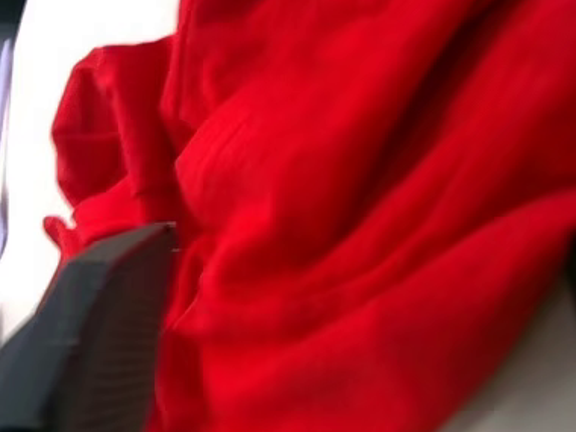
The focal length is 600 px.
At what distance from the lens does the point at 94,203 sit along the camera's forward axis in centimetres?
23.2

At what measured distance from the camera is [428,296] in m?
0.097

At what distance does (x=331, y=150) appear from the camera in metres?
0.116

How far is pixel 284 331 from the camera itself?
11.3 centimetres

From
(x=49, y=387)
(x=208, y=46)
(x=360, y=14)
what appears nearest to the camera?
(x=49, y=387)

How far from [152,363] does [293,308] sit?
30 millimetres

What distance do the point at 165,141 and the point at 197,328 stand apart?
0.090m

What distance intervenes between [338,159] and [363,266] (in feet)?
0.073

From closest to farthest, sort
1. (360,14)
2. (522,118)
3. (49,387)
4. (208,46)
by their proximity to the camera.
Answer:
1. (49,387)
2. (522,118)
3. (360,14)
4. (208,46)

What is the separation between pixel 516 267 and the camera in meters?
0.086

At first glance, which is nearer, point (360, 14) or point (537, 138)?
point (537, 138)

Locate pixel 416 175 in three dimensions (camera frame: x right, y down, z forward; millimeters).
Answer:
(23, -7, 109)

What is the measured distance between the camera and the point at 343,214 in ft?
0.391

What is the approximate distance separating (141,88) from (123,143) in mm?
24

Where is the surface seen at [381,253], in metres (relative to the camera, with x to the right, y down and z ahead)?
(0.016, 0.007, 0.106)

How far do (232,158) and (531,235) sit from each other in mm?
73

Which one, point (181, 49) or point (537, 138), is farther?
point (181, 49)

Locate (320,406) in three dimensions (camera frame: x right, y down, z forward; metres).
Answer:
(0.006, 0.038, 0.119)

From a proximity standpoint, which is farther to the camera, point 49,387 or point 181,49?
point 181,49

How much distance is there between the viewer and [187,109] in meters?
0.182

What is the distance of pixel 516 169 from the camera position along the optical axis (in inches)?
3.40

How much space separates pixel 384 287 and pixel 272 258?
0.027m

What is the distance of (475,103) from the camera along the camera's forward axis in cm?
9.5
